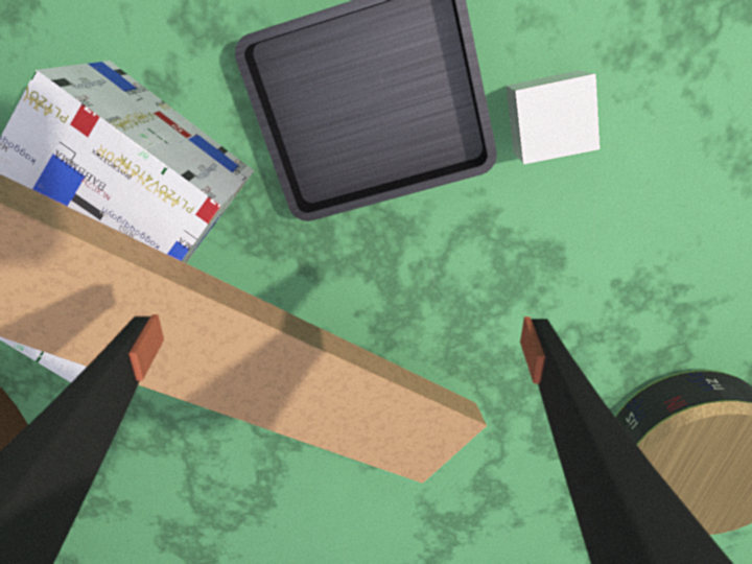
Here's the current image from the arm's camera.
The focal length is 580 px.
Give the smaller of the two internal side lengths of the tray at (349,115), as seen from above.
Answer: 71 mm.
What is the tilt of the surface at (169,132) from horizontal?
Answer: 90 deg.
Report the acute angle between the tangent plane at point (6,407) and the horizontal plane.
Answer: 89 deg.
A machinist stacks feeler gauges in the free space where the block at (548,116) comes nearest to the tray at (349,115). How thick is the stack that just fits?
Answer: 10 mm.
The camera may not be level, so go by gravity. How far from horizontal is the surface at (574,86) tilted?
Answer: 0 deg.
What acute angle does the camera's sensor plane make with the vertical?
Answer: 66 deg.
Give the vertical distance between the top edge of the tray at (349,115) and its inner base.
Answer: 16 mm.
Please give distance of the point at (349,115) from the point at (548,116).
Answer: 83 mm.
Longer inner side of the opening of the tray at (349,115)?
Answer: 84 mm.
